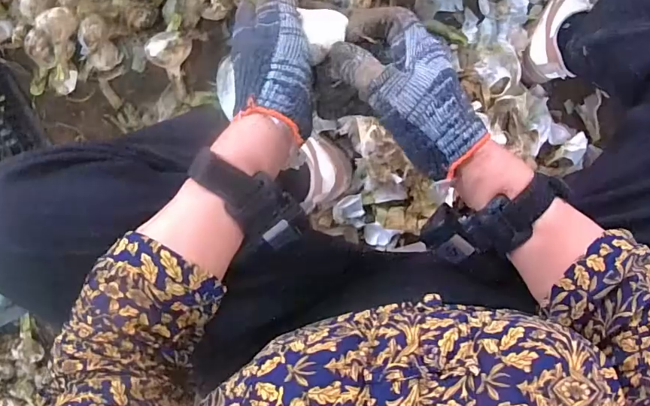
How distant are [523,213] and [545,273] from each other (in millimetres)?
46

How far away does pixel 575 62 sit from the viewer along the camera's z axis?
1.641 ft

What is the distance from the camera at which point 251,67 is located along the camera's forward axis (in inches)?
11.56

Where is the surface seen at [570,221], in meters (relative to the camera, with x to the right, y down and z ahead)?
(0.165, 0.019, 0.279)

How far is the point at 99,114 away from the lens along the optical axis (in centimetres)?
63.8

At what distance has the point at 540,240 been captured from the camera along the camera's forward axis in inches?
11.11

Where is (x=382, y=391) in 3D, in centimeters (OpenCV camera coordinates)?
(3.1, 9.6, 22.0)

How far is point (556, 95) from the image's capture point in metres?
0.665

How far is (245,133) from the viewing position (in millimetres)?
289

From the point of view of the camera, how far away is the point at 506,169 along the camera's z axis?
280 millimetres

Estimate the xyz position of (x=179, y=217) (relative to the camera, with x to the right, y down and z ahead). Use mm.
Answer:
(-92, 11, 286)

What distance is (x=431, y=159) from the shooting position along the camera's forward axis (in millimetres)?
292

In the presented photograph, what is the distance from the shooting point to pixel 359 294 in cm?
38.9
